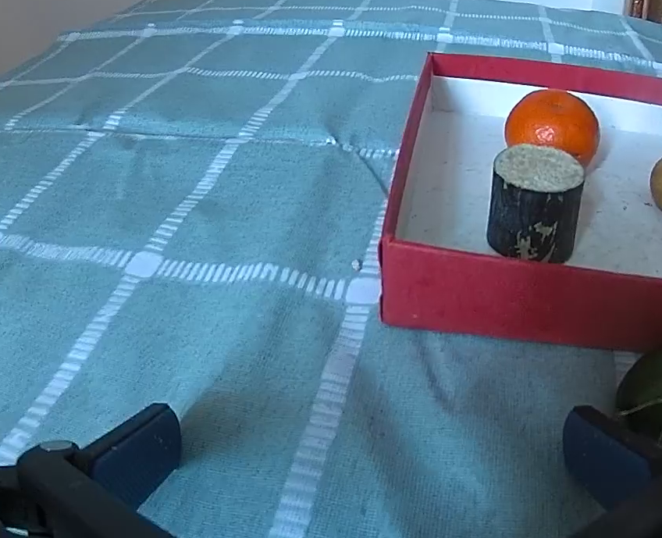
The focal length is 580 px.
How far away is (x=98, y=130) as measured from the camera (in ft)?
1.079

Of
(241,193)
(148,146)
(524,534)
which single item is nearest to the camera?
(524,534)

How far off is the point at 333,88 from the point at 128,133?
12.9 centimetres

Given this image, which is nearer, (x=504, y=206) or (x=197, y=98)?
(x=504, y=206)

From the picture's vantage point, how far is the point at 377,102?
1.096 ft

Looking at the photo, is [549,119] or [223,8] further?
[223,8]

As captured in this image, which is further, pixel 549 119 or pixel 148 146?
pixel 148 146

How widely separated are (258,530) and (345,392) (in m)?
0.051

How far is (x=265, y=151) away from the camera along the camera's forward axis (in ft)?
0.948

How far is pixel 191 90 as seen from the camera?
36.5 cm

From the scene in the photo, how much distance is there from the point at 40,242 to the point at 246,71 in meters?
0.210

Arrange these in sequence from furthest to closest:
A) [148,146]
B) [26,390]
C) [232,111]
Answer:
[232,111], [148,146], [26,390]

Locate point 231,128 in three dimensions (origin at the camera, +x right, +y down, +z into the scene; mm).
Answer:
(-56, -78, 313)

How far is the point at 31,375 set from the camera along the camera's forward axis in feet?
0.579

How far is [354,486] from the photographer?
0.468 feet

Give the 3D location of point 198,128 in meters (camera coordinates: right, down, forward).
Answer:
(-0.075, -0.079, 0.316)

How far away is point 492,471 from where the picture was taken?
14.3 centimetres

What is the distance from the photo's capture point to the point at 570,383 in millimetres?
163

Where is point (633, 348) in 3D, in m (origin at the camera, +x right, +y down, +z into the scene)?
(0.097, 0.026, 0.168)

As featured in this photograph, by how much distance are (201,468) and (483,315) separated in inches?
3.72

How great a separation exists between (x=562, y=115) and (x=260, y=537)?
0.206m

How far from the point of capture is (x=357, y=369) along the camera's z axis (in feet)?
0.574

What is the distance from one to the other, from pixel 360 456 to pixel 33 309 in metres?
0.136
